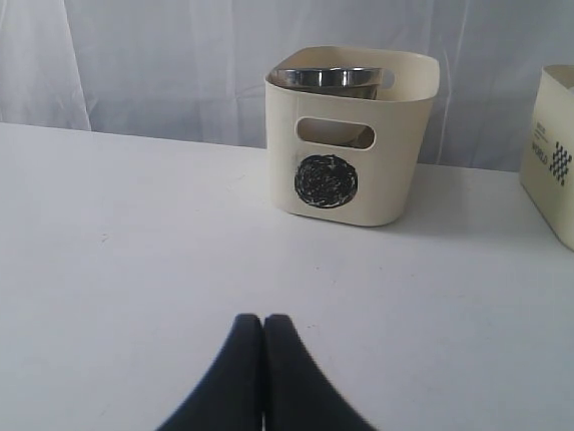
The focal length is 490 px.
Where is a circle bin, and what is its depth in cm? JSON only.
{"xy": [328, 177], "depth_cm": 56.8}
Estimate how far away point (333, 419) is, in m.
0.075
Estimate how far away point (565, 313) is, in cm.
46.0
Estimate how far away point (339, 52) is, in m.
0.729
